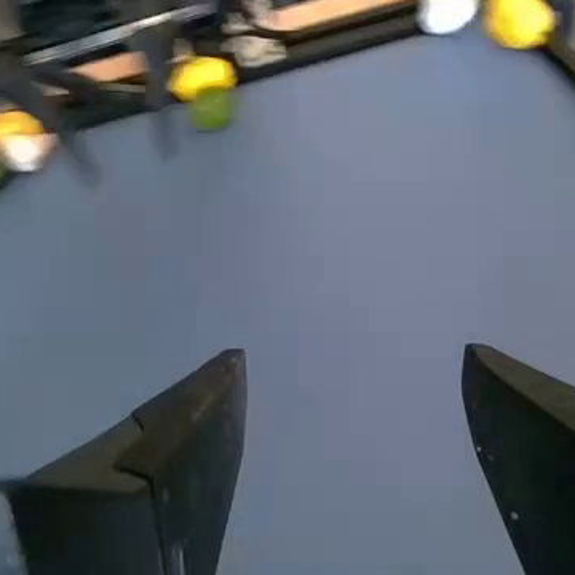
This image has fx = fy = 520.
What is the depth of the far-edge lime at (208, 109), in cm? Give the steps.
True size ≈ 5.2 cm
Endpoints: (189, 109), (233, 109)
Size in pixels = 233 - 189 = 44 px
Depth = focal length × true size / size in pixels = 520 × 5.2 / 44 = 61.5 cm
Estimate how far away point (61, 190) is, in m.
0.606
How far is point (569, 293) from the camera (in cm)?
38.1
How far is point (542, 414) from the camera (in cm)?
7.6
